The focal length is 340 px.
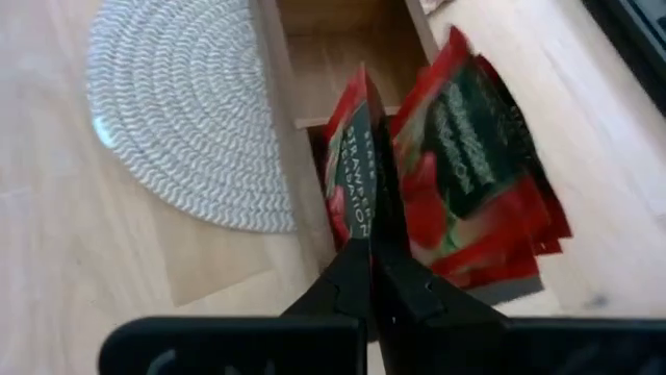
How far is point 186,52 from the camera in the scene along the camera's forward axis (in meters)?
0.198

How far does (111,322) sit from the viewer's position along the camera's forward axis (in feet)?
0.495

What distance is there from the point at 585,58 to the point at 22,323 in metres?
0.379

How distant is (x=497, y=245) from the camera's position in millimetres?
97

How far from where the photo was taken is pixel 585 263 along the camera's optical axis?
197mm

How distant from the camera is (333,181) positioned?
0.114 metres

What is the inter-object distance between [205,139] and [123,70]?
63 millimetres

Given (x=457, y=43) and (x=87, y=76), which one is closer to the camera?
(x=457, y=43)

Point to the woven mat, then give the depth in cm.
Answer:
[178, 115], 18.4 cm

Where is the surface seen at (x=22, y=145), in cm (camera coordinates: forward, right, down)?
(16.9, -15.9, -2.2)

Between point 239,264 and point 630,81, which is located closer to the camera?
point 239,264

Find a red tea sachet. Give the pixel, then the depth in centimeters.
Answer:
(352, 188), 10.5 centimeters

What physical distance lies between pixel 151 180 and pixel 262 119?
67 millimetres

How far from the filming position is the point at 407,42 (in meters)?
0.175

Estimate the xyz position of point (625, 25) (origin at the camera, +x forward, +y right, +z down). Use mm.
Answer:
(254, 222, -125)

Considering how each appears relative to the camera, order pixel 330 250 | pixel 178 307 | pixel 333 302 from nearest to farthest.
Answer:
pixel 333 302 < pixel 330 250 < pixel 178 307

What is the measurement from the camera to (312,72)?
19.9cm

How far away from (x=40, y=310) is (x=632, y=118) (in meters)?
0.374

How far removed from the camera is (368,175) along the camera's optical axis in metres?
0.099
